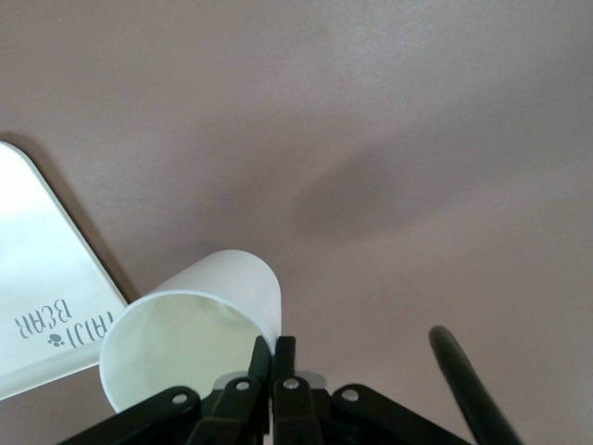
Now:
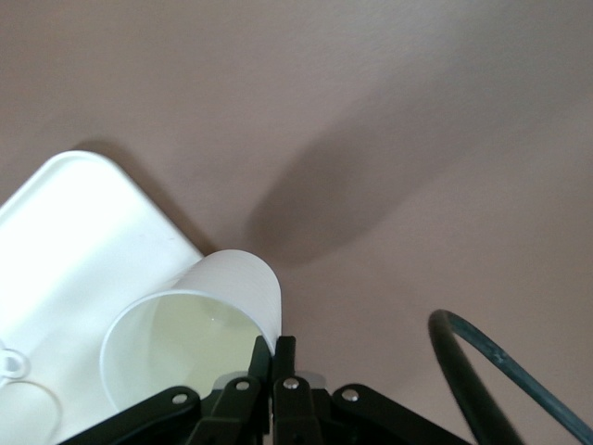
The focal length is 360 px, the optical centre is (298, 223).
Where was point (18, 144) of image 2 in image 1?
out of view
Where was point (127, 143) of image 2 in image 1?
[42, 143]
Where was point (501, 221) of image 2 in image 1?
[339, 284]
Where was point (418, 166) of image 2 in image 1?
[280, 225]
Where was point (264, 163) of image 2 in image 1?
[155, 190]
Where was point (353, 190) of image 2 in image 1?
[224, 230]
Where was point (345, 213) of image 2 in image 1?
[215, 246]
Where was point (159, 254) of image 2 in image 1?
[54, 239]
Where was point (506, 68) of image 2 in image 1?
[361, 169]
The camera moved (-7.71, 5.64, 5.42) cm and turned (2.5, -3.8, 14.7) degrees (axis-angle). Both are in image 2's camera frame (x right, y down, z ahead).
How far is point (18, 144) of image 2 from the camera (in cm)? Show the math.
Match in image 1: out of view, so can't triangulate
Depth ≈ 25.2 cm
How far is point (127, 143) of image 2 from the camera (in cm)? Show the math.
Match in image 1: (42, 143)
Lens distortion: small
Without the rotation = (42, 143) rotated by (-2.5, 3.8, -14.7) degrees = (68, 223)
Disparity in y = 223 - 143 = 80 px
Pixels from centre = 223 - 223 = 0 px
Depth = (focal length × move down - pixels from centre × move ahead) / disparity = (360 × 5.64 - 0 × 5.42) / 80 = (2030.4 - 0) / 80 = 2030.4 / 80 = 25.4 cm
